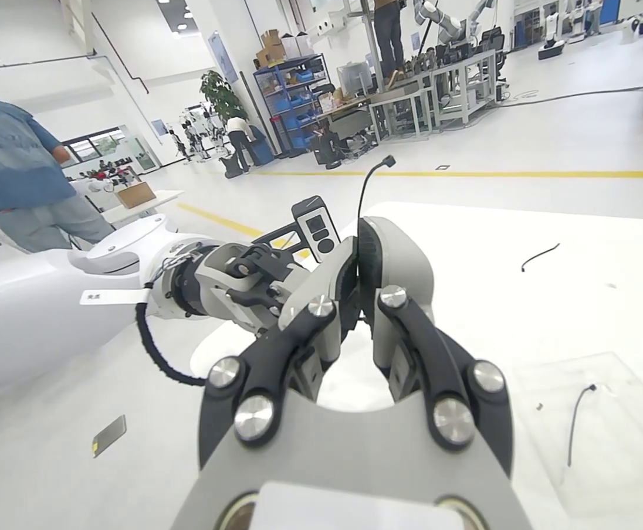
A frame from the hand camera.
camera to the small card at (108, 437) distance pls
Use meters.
Around 1.371 m.
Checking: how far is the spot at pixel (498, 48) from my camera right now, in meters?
Around 3.131 m.
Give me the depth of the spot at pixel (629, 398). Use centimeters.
Around 22.3 cm.
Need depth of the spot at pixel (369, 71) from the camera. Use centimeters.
Around 356.4 cm.
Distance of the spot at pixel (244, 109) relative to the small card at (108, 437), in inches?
Around 197.5 in.
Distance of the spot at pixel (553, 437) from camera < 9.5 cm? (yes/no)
No.
